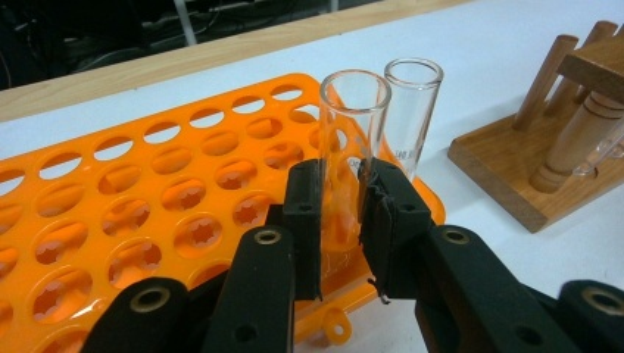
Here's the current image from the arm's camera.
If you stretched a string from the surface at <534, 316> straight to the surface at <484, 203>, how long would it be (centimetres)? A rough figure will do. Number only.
15
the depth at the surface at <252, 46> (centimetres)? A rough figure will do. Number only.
35
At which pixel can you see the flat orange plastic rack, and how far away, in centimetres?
<147, 214>, 13 cm
